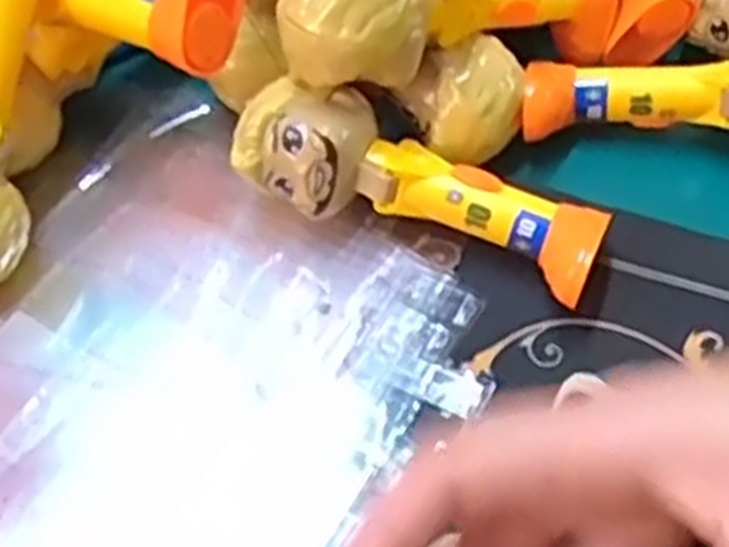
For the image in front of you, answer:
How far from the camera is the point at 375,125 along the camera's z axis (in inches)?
13.46

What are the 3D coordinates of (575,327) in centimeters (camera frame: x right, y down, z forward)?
(6.6, 1.7, 32.2)

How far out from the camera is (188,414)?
313 mm

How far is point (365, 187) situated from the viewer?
334mm

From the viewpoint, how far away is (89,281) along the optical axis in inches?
13.61

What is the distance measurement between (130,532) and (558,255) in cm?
14.8

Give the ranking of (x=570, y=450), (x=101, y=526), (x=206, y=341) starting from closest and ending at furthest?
(x=570, y=450)
(x=101, y=526)
(x=206, y=341)

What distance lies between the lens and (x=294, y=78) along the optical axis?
0.33m

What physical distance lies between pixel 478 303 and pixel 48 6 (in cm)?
17.0

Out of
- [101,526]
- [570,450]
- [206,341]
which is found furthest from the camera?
[206,341]

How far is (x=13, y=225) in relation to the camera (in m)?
0.34

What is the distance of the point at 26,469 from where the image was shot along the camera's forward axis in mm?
307

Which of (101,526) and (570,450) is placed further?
(101,526)

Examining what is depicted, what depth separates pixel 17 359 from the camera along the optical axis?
0.33 meters

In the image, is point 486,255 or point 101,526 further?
point 486,255

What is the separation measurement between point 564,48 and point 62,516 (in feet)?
0.76

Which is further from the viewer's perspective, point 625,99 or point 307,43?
point 625,99

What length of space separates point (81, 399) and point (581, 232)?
0.16 metres

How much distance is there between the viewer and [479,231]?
0.33m

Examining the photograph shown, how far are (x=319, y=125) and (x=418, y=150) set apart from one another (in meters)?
0.04

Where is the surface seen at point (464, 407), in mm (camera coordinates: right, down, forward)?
(30, 40, 310)

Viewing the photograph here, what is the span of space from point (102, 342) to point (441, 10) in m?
0.15

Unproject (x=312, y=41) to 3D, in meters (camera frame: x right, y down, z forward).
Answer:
(-0.015, -0.068, 0.309)
